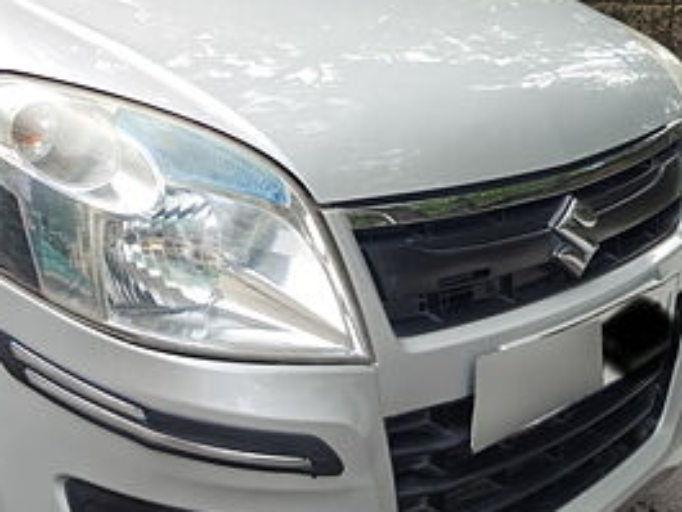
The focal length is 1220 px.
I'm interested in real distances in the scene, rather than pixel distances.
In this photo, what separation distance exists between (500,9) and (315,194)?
800mm

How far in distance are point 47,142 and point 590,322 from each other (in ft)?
2.78

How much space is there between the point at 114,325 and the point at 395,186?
41cm

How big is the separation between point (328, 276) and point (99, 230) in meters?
0.30

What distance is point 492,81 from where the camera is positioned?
1873 mm

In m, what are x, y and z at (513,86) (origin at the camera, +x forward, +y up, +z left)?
(1.88, 0.26, -0.26)

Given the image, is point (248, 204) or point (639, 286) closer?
point (248, 204)

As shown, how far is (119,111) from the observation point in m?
1.56

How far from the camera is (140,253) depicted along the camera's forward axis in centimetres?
151

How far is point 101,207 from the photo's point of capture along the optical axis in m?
1.51

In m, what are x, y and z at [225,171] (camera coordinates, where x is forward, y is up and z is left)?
(1.56, 0.11, 0.15)

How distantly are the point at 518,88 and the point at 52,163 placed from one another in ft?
2.40

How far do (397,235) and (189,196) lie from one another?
0.28 metres

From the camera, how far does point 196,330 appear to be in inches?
59.4

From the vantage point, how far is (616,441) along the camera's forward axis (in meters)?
2.08

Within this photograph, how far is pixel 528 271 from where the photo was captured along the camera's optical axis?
1.81 meters

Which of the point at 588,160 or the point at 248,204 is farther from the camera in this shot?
the point at 588,160

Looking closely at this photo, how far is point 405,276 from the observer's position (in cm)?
164

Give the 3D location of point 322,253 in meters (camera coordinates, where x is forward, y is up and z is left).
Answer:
(1.57, 0.00, 0.02)

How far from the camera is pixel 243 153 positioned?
61.5 inches
